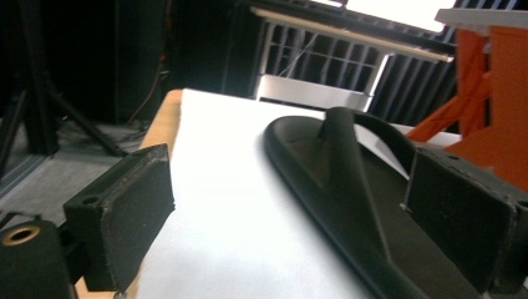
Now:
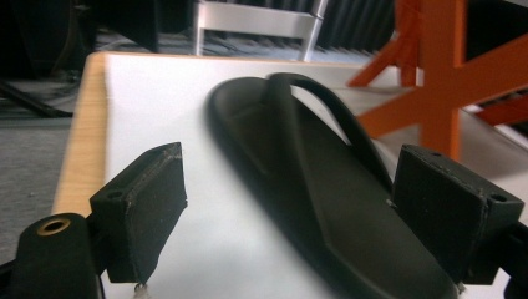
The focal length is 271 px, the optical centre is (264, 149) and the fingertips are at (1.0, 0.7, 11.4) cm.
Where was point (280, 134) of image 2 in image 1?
[339, 152]
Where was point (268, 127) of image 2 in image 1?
[324, 155]
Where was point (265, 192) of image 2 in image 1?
[318, 207]
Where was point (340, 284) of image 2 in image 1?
out of view
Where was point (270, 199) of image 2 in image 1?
[323, 214]
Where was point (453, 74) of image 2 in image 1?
[526, 120]
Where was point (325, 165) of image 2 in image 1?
[383, 194]
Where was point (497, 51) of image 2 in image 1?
out of view
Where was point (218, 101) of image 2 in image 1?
[277, 129]
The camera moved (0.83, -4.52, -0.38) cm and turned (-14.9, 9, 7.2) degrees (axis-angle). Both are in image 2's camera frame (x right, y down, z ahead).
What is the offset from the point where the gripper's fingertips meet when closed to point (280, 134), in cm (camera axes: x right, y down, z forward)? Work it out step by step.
Same point in image 1: (339, 152)
Lens distortion: small
Without the rotation = (339, 152) rotated by (14.9, -9, -7.2) degrees = (292, 74)
Shift in y = 74 - 134 = -60 px
Pixels from centre = 74 - 149 = -75 px
Depth = (focal length · move down - pixels from centre · move ahead) / shift = (271 · (-4.52) - (-75) · (-0.38)) / (-60) = (-1224.92 - 28.5) / (-60) = -1253.42 / (-60) = 20.9 cm
Right of the camera = (x - centre x) · depth / focal length = (280 - 264) · 20.9 / 271 = 1.2 cm
Down from the camera = (y - centre y) · depth / focal length = (134 - 149) · 20.9 / 271 = -1.2 cm
Offset = (right, down, depth) - fingertips = (1.2, -1.2, 20.9) - (1.0, 0.7, 11.4) = (0.2, -1.9, 9.5) cm
Between the fingers? no
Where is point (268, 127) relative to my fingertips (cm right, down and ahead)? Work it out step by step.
Same point in image 1: (324, 155)
Lens distortion: small
Without the rotation = (324, 155) rotated by (14.9, -9, -7.2) degrees = (277, 79)
Shift in y = 79 - 127 = -48 px
Pixels from centre = 79 - 149 = -70 px
Depth = (focal length · move down - pixels from centre · move ahead) / shift = (271 · (-4.52) - (-70) · (-0.38)) / (-48) = (-1224.92 - 26.6) / (-48) = -1251.52 / (-48) = 26.1 cm
Right of the camera = (x - centre x) · depth / focal length = (268 - 264) · 26.1 / 271 = 0.4 cm
Down from the camera = (y - centre y) · depth / focal length = (127 - 149) · 26.1 / 271 = -2.1 cm
Offset = (right, down, depth) - fingertips = (0.4, -2.1, 26.1) - (1.0, 0.7, 11.4) = (-0.6, -2.8, 14.7) cm
Between the fingers? no
